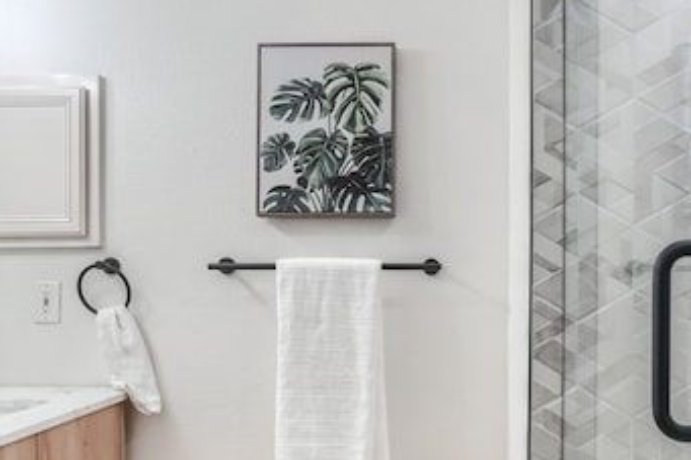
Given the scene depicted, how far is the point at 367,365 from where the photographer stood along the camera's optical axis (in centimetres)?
182

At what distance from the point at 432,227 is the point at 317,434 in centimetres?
65

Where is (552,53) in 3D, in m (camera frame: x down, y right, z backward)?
(-0.39, 0.46, -1.54)

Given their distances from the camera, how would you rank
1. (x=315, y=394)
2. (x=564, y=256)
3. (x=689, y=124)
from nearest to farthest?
(x=689, y=124)
(x=564, y=256)
(x=315, y=394)

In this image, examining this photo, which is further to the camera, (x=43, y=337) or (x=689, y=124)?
(x=43, y=337)

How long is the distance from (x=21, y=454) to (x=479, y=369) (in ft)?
3.70

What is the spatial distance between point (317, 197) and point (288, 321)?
353 mm

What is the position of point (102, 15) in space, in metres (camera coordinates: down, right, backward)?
(-0.59, -0.67, -2.10)

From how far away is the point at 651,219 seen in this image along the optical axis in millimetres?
1134

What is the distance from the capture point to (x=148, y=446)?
198 centimetres

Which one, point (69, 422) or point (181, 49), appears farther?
point (181, 49)

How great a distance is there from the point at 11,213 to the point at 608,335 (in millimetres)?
1644

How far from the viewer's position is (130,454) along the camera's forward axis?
1.98 metres

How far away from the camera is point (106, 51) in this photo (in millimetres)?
2089

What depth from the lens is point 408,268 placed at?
189 centimetres

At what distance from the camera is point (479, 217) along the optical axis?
6.34ft

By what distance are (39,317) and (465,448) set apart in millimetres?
1257

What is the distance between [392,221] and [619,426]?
36.4 inches

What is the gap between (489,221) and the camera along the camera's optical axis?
193cm

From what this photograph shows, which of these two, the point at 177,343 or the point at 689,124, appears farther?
the point at 177,343

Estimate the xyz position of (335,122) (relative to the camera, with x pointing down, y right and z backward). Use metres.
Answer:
(-0.29, -0.02, -1.97)

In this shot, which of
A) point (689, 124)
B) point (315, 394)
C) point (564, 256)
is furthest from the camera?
point (315, 394)

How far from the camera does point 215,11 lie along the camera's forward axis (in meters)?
2.07
